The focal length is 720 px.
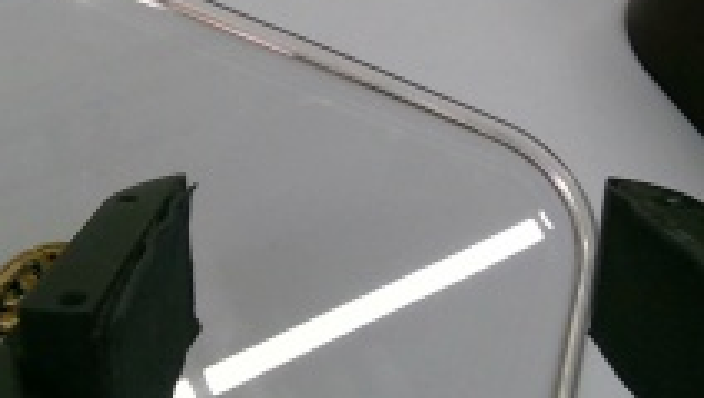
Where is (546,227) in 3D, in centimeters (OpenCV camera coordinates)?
(6.2, 0.9, 23.2)

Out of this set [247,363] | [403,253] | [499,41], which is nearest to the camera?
[247,363]

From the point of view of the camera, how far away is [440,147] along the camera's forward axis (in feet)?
0.786

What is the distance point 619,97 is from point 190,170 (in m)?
0.158

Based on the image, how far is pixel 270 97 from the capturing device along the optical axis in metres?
0.237

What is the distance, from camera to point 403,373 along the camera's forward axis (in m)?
0.198

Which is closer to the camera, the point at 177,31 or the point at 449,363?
the point at 449,363

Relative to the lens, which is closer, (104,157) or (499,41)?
(104,157)

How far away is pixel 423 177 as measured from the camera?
0.232 meters

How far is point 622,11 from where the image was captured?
294 mm

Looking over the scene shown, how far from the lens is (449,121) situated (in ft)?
0.809

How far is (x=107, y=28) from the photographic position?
9.38 inches

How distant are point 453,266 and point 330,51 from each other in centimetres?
8.8

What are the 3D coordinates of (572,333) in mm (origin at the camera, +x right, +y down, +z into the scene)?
(65, 39, 214)

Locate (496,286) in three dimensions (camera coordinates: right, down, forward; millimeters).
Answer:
(43, 26, 217)

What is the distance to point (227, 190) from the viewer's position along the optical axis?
216 millimetres

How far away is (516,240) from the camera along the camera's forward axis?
22.7 centimetres

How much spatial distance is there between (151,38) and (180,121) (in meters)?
0.036

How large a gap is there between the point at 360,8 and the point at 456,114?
0.056 m

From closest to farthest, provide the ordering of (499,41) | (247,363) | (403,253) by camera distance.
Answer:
(247,363) → (403,253) → (499,41)

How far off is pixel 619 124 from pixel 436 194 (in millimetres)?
79

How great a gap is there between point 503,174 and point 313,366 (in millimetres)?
92

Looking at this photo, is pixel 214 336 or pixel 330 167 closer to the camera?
pixel 214 336
